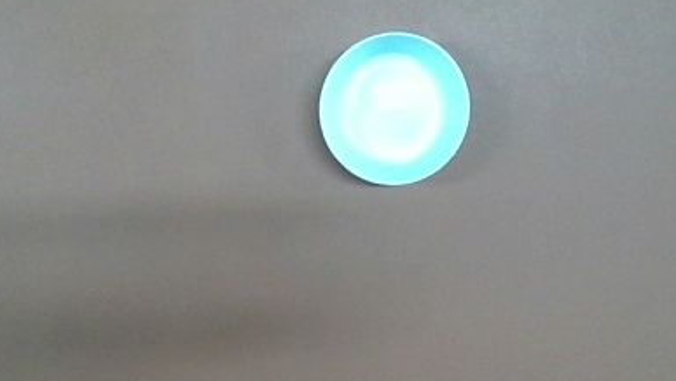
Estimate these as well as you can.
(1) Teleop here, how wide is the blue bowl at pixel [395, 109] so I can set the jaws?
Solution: approximately 124 millimetres
